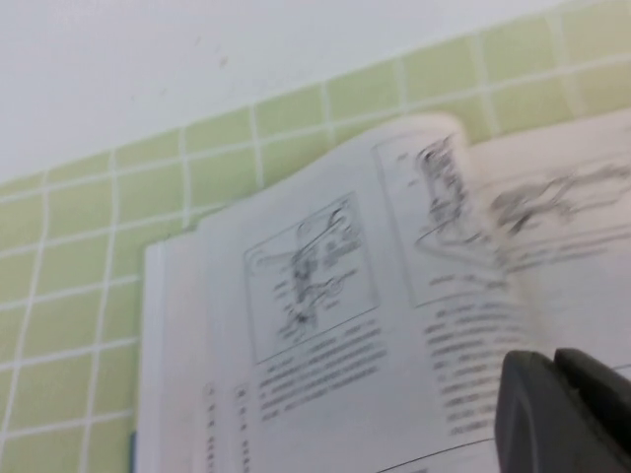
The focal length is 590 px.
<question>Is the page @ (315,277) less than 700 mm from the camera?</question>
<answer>yep</answer>
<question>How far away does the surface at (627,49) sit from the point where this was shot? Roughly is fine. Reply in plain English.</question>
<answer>Maybe 417 mm.</answer>
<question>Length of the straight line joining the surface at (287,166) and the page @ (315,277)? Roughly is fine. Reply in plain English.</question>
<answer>About 120 mm.</answer>
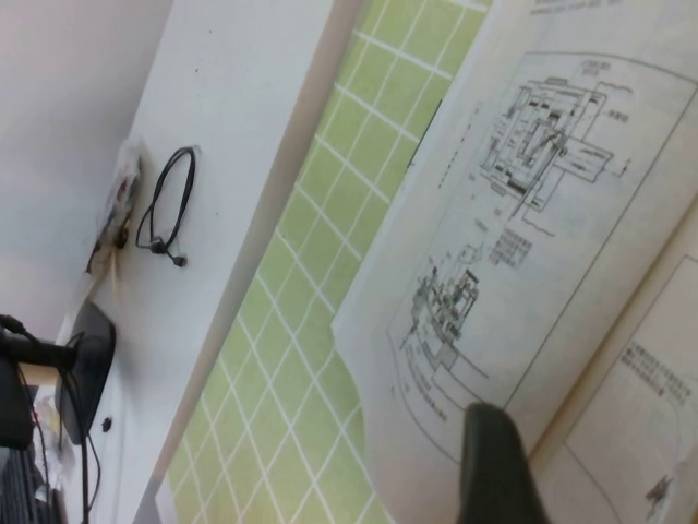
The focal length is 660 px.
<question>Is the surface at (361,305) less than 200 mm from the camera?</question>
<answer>nope</answer>
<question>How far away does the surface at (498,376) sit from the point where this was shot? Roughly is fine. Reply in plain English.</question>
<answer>Maybe 239 mm.</answer>
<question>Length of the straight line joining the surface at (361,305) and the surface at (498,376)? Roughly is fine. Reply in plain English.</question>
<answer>About 177 mm.</answer>
